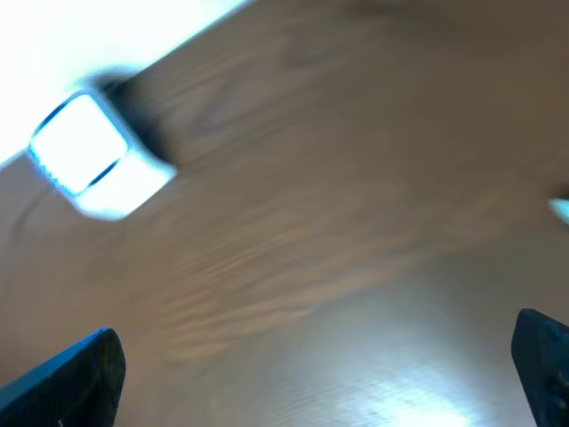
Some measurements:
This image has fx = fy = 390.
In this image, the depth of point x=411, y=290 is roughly 15.0 in.
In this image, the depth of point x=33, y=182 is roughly 21.7 in.
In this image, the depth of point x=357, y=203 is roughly 15.9 in.
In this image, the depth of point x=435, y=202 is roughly 14.9 in.
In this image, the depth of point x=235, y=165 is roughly 17.9 in.
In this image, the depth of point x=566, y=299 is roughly 13.2 in.
